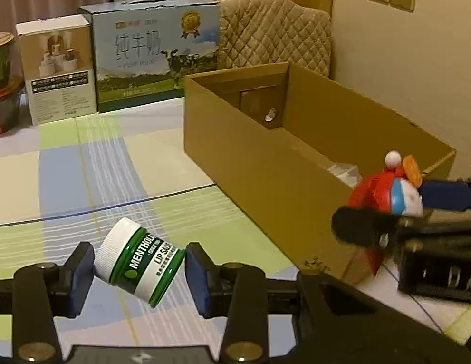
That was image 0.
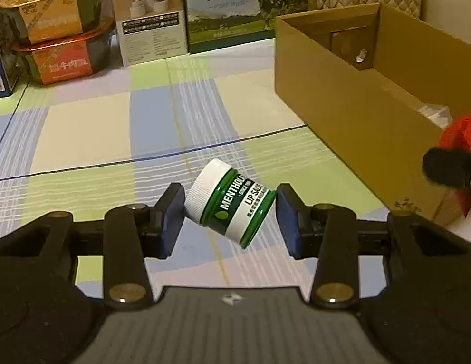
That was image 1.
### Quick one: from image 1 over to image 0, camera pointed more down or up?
up

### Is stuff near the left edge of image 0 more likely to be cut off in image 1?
no

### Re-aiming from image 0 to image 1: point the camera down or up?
down

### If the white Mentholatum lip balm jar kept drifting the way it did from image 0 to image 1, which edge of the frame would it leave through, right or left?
right

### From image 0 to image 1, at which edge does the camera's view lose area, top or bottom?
top

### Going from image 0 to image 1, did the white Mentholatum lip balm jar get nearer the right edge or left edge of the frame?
right edge

